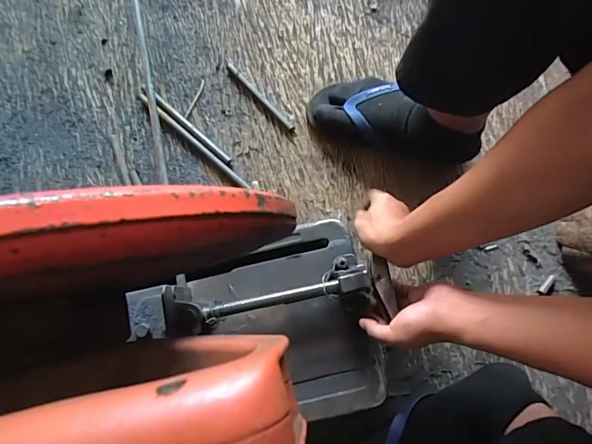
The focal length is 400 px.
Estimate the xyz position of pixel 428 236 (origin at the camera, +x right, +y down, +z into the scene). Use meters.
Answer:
(0.135, 0.015, 0.411)

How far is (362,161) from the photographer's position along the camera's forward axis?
63.6cm

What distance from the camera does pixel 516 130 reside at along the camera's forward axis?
32.6 cm

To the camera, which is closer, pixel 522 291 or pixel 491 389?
pixel 491 389

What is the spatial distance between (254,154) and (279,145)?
0.138 ft

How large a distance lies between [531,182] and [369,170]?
1.080ft

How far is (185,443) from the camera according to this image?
10.0cm

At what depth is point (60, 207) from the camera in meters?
0.158

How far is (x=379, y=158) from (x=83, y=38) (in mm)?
533

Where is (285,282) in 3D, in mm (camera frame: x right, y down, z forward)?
(-14, 80, 533)

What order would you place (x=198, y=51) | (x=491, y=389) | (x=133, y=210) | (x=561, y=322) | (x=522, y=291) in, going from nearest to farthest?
(x=133, y=210) → (x=561, y=322) → (x=491, y=389) → (x=522, y=291) → (x=198, y=51)

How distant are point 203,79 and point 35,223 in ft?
1.846

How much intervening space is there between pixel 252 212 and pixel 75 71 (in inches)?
23.95

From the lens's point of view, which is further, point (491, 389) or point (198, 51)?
point (198, 51)

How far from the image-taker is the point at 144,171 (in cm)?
64.0

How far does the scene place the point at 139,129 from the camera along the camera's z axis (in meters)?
0.651

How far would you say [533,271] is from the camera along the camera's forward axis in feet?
2.004

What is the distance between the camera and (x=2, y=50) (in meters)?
0.676

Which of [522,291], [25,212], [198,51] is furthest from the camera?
[198,51]

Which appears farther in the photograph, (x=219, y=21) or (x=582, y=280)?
(x=219, y=21)

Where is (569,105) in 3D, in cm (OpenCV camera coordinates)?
(19.1, -8.1, 28.1)

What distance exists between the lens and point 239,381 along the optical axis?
11.1cm

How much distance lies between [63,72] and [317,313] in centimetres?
57.0
